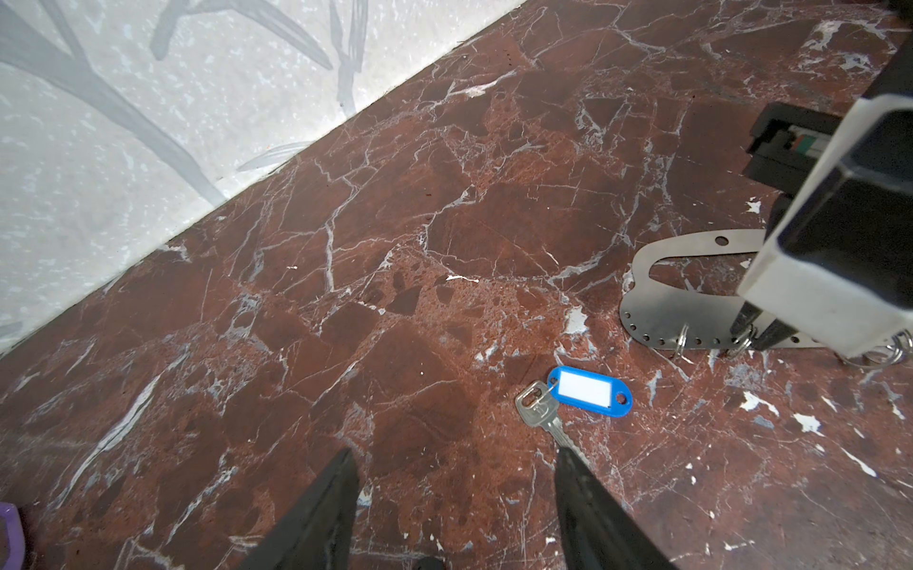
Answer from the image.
To grab the silver key at (x=540, y=414), should the gripper head left or right in the camera's view?
1. left 2. right
2
If a conveyor moved the blue-tagged key at (x=581, y=388) sideways until it reached the gripper, would it carry the blue-tagged key at (x=581, y=388) left or right in the camera image?
1. right 2. left
2
